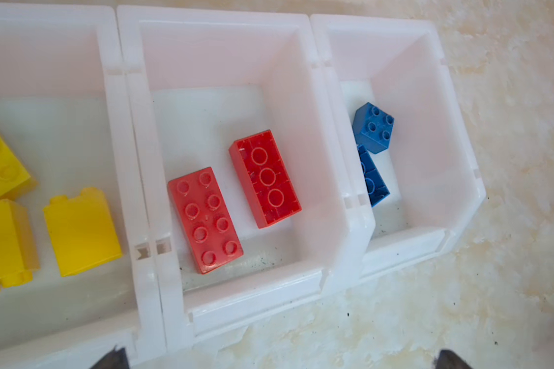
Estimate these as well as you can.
Could you check whether the legos is right or left of the gripper in this image? Left
With fingertips that can travel 9 cm in a straight line, would the gripper manage to reach the containers near x=122, y=42? Answer yes or no. No
Given the containers near x=122, y=42, is the legos down or up from it in the picture? Down
